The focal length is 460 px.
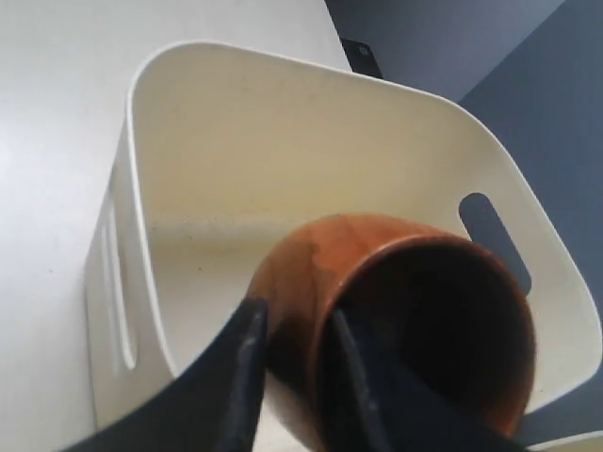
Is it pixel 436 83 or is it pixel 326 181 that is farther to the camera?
pixel 436 83

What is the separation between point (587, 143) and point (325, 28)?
40.4 centimetres

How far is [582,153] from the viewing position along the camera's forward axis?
66.4 centimetres

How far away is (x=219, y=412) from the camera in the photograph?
6.8cm

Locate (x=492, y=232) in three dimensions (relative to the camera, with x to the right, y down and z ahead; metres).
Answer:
(0.314, 0.044, 0.762)

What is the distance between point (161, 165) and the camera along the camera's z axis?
259 mm

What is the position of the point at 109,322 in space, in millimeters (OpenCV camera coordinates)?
(-81, 50, 199)

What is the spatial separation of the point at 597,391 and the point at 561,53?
483 millimetres

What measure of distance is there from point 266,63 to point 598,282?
1.955 ft

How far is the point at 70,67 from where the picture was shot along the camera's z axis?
0.348 m

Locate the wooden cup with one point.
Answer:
(311, 272)

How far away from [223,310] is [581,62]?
0.660 metres

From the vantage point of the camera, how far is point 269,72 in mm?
240

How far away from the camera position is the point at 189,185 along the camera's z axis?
0.289 m

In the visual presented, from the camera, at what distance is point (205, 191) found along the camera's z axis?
0.302m

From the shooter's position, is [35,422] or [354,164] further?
[354,164]

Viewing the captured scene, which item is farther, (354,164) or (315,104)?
(354,164)

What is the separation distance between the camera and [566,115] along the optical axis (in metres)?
0.691
